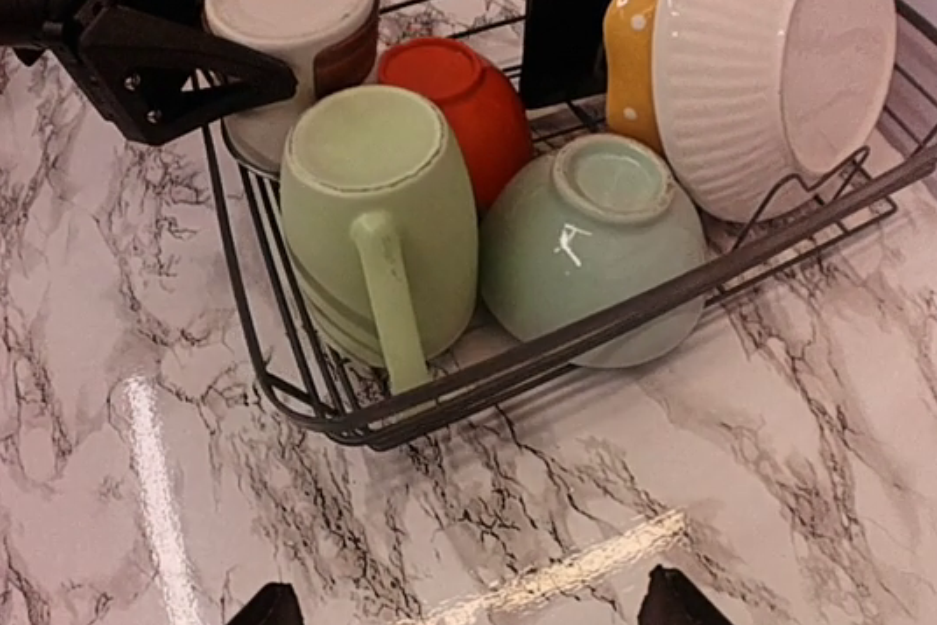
**Determine the vector, in inches, from the camera's origin to the mug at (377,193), with components along x right, y down, z forward.**
(-1.0, -1.4, 7.5)

